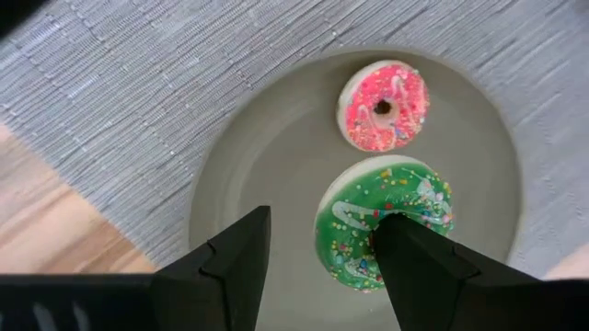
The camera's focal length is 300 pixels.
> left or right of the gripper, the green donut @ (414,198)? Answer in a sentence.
The green donut @ (414,198) lies to the gripper's right.
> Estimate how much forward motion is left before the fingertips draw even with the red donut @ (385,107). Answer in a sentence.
The forward distance from the fingertips along the tool axis to the red donut @ (385,107) is 6.2 cm.
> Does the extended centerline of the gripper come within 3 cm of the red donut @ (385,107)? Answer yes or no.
no
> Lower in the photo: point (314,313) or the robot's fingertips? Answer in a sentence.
In the photo, point (314,313) appears lower than the robot's fingertips.
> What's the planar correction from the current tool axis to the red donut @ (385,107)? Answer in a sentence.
Aligning the claw with the red donut @ (385,107) in the end effector's frame takes 3.6 cm to the right and 3.2 cm up.
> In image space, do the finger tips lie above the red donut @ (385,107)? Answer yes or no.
No.
